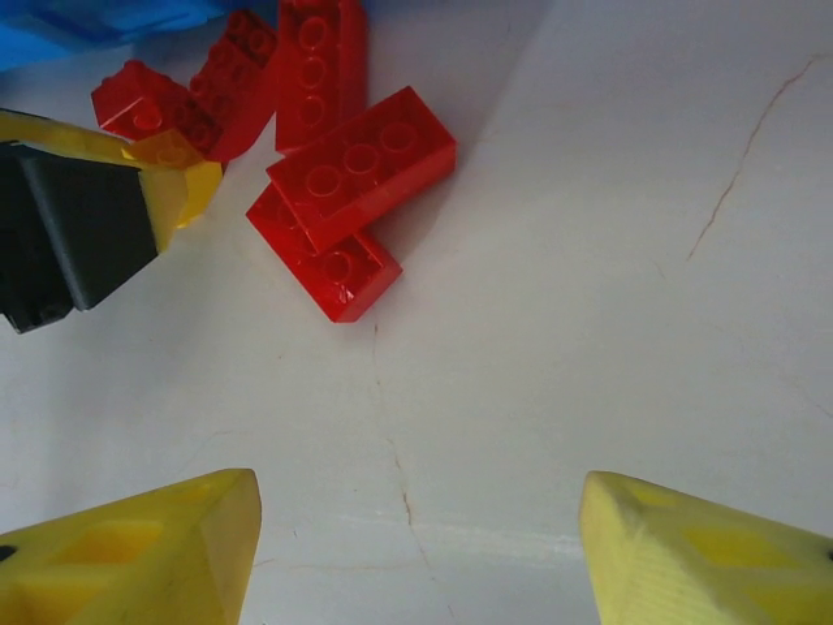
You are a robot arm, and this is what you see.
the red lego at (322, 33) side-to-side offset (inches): 1.6 to the left
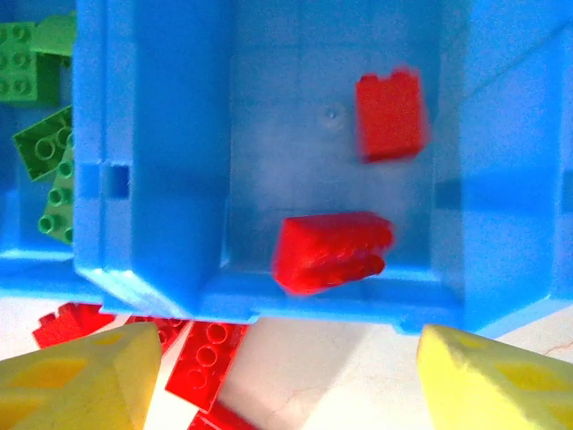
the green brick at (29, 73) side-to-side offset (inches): 6.3 to the left
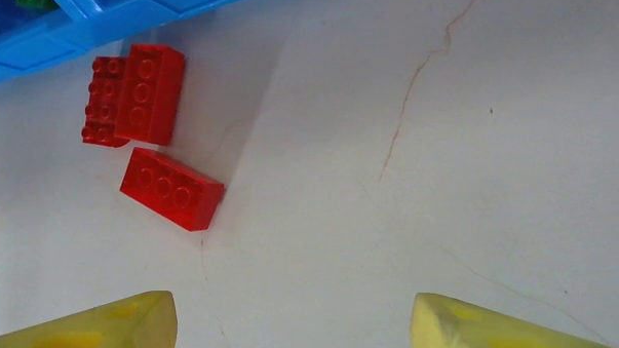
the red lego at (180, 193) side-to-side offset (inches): 2.7 to the left
